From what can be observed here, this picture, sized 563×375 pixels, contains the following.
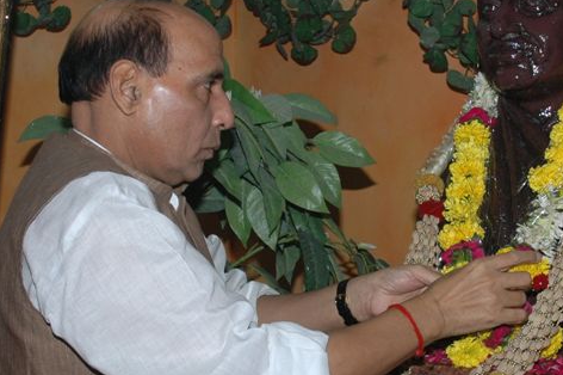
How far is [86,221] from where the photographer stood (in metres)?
1.55

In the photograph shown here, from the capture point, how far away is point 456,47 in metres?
3.07

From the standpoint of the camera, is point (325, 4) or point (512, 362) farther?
point (325, 4)

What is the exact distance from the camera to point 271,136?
2377mm

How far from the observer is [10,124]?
11.1 feet

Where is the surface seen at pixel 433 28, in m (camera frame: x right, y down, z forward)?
(0.52, -0.54, 3.13)

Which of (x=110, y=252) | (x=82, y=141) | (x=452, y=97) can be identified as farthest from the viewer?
(x=452, y=97)

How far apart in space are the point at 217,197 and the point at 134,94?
0.85 m

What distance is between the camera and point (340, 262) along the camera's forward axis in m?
3.23

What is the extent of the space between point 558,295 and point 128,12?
3.47 ft

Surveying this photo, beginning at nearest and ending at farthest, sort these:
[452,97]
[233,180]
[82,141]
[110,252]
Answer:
[110,252] → [82,141] → [233,180] → [452,97]

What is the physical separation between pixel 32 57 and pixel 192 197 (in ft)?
3.63

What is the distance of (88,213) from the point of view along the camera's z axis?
1558mm

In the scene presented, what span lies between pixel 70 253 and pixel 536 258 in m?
0.95

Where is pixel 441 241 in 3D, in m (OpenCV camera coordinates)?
(0.39, 0.13, 2.23)

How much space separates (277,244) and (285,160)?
284 millimetres

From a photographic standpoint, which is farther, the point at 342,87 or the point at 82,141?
the point at 342,87

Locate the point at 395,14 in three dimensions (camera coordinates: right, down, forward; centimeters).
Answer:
(41, -63, 335)

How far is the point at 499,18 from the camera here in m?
2.14

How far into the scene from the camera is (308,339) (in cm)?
160

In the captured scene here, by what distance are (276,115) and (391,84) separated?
105 cm

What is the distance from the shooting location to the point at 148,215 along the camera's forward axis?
5.10 feet

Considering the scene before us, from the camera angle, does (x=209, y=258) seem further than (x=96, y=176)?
Yes
